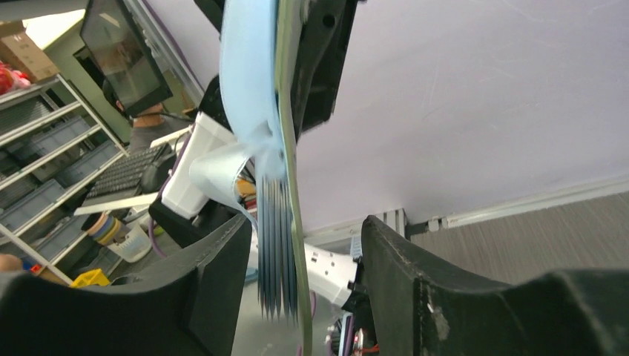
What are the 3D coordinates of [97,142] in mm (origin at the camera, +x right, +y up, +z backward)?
(-2509, 462, -3746)

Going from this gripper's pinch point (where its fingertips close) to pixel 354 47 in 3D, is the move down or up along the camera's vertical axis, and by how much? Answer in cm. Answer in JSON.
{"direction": "up", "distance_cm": 26.5}

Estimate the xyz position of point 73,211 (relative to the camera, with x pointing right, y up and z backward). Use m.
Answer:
(-2.456, -0.308, -3.284)

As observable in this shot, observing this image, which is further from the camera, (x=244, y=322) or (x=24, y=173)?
(x=24, y=173)

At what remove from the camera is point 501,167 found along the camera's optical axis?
668 mm

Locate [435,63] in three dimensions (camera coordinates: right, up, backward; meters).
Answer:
(0.225, 0.215, -0.578)

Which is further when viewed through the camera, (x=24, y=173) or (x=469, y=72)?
(x=24, y=173)

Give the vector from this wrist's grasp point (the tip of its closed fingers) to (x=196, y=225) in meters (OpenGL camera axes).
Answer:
(-0.160, -0.043, -0.307)

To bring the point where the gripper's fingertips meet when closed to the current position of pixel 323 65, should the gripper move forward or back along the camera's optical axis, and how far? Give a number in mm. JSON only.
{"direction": "forward", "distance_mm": 55}

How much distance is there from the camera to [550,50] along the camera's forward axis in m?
0.530

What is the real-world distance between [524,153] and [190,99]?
0.704 metres

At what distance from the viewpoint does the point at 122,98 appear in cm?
71.3

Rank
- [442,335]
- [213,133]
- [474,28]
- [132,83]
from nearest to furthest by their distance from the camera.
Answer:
[442,335], [213,133], [474,28], [132,83]

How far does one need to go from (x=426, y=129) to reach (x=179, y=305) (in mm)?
656

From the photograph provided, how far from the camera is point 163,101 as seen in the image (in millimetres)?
570

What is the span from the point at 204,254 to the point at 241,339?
0.684 m

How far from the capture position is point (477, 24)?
530mm

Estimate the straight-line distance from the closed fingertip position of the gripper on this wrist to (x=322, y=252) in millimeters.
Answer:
362

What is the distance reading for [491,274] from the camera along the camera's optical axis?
0.545 m

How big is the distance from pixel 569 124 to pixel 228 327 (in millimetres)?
719

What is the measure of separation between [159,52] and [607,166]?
3.012ft

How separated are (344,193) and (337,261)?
1.042 ft

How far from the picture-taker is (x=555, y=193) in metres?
0.646

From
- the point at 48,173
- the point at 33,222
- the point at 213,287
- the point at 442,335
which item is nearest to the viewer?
the point at 442,335

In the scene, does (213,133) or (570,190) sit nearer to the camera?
(213,133)

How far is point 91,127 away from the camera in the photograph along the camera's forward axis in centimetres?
369.7

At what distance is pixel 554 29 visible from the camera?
0.512m
